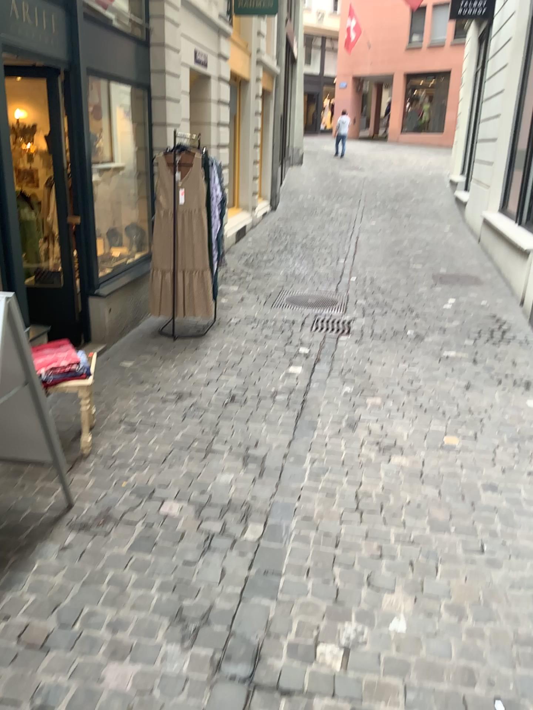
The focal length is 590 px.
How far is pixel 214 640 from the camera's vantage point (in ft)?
6.59

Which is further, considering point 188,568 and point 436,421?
point 436,421

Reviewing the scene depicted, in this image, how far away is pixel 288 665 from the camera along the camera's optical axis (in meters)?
1.91

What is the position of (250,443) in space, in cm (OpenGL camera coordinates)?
(-9, -56, -340)

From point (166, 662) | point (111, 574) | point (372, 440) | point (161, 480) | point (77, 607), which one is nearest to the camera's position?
point (166, 662)

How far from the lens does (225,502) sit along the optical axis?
9.26 feet

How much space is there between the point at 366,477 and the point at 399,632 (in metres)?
1.07

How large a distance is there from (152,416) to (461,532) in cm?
196

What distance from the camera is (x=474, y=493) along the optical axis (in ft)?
9.64

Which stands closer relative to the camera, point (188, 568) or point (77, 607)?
point (77, 607)

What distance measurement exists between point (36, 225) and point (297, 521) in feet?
8.77

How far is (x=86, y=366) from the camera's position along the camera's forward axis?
3.15m

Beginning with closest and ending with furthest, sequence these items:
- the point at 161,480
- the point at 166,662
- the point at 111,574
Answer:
1. the point at 166,662
2. the point at 111,574
3. the point at 161,480

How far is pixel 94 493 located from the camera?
2844 mm

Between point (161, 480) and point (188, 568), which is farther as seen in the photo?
point (161, 480)

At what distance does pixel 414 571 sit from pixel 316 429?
133 cm

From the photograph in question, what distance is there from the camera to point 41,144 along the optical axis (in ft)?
13.7

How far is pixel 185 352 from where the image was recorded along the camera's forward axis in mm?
4762

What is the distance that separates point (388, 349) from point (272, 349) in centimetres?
95

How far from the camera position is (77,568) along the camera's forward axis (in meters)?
2.33

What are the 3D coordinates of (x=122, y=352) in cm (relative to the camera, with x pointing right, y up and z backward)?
(-117, -4, -484)

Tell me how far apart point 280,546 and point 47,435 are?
1100 millimetres

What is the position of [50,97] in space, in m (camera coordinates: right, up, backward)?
(-1.59, 1.84, -4.35)
